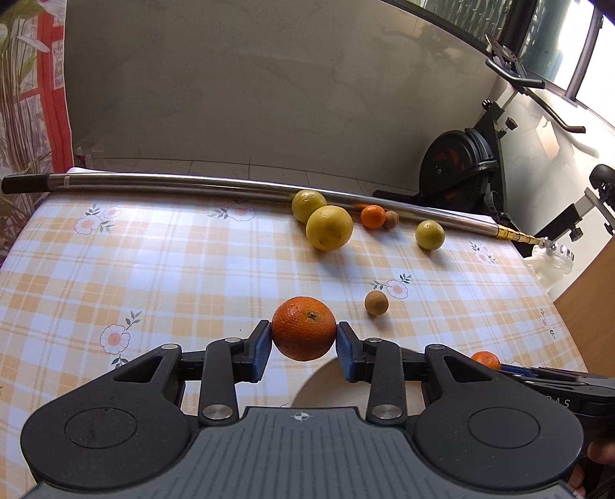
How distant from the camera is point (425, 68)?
1.093 meters

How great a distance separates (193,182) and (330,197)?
200 millimetres

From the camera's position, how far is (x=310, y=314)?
14.7cm

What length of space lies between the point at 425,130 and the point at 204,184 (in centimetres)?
140.5

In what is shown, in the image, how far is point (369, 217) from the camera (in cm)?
41.1

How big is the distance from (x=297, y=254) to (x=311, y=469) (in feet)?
1.020

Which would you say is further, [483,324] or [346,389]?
[483,324]

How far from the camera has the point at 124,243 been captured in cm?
29.5

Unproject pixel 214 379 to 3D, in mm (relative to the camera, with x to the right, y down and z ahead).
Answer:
(-25, 35, 76)

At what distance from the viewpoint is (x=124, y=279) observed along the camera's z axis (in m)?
0.264

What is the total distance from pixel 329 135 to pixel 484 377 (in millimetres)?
1439

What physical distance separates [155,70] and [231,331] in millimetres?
1301

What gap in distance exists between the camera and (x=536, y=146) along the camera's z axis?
93.4 cm

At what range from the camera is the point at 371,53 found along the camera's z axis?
1040 millimetres

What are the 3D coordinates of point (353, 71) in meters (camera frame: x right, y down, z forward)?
(0.236, -0.865, 1.104)

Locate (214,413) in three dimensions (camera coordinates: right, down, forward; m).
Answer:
(-0.021, 0.037, 0.060)

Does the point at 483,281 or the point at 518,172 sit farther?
the point at 518,172

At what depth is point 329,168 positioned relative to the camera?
4.906ft

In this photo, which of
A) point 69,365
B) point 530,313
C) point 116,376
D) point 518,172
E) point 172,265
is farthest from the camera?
point 518,172

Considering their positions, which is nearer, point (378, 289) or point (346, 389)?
point (346, 389)

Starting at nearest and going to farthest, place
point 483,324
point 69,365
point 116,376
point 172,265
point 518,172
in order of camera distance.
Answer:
1. point 116,376
2. point 69,365
3. point 172,265
4. point 483,324
5. point 518,172

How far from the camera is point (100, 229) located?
299 millimetres

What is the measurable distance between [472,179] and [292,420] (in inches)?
51.07
